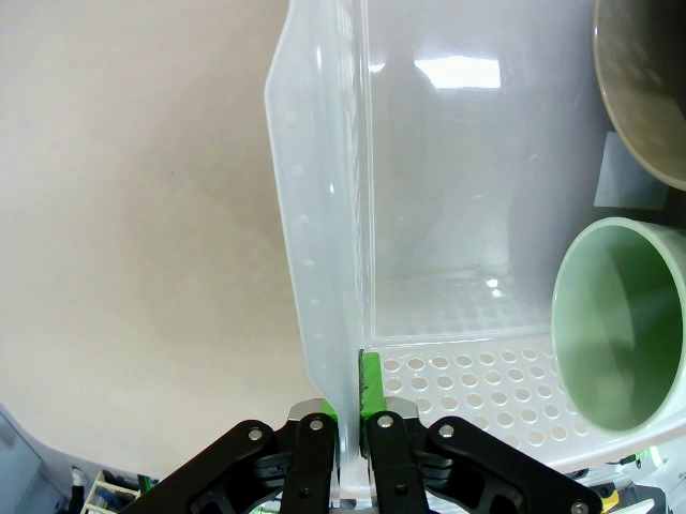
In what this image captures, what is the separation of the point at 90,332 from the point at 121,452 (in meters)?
0.18

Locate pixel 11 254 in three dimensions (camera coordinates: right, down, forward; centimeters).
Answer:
(-23.0, -0.6, 19.9)

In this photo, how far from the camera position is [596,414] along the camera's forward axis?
5.74 inches

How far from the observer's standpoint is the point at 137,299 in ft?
0.68

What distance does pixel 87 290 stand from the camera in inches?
8.17

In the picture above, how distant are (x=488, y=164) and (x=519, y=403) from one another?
4.87 inches

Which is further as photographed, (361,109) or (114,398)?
(114,398)

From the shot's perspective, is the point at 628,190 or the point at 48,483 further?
the point at 48,483

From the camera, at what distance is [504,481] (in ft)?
0.25

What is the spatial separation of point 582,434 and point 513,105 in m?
0.17

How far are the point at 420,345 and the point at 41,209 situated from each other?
23.8 centimetres

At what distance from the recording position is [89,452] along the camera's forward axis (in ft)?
1.10

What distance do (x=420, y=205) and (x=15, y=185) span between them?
0.23 meters

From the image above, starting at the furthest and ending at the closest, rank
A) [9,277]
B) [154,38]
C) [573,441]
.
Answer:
[9,277] > [573,441] > [154,38]

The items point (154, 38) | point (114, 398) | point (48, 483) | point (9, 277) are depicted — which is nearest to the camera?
point (154, 38)

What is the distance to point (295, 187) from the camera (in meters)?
0.08

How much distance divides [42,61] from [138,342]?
180 mm

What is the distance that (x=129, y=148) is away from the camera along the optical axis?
0.16 meters

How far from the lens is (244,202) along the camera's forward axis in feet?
0.56

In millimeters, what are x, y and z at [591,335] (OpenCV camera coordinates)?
(127, 38, 169)

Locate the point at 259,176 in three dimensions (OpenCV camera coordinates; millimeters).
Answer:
(-36, -37, 164)

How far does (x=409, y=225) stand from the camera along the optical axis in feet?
0.59
